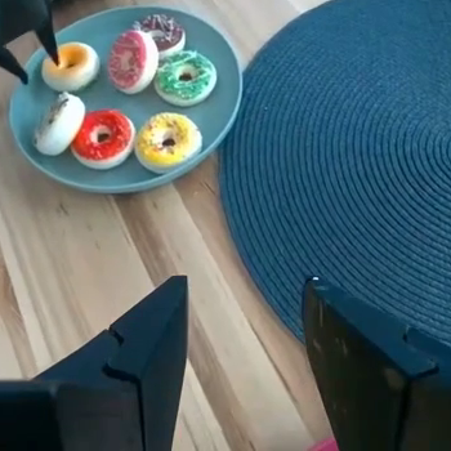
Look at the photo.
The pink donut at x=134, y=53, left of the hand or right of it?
left
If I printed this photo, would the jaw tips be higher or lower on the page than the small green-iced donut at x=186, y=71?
lower
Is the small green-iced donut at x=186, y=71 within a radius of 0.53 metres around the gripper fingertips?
yes
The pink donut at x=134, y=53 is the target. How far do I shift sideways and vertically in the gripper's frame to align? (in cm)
left: 6.8 centimetres / up: 6.5 centimetres
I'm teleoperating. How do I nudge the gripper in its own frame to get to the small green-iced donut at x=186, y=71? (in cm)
left: 2.8 centimetres / up: 5.1 centimetres / forward: 26.1 centimetres
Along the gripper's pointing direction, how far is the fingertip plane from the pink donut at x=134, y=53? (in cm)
about 25.5 centimetres
